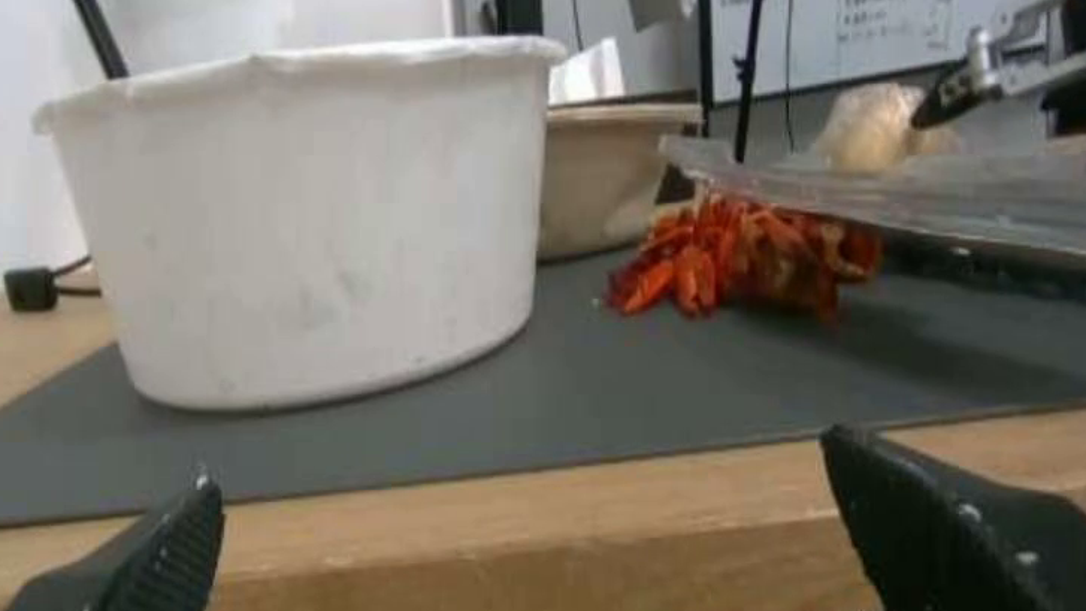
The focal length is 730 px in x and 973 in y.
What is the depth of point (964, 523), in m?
0.08
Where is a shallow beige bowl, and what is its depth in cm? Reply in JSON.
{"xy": [607, 177], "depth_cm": 46.0}
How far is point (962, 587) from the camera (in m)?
0.08
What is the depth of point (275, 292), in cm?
25.6
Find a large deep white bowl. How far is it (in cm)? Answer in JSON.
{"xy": [306, 229], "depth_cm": 25.0}
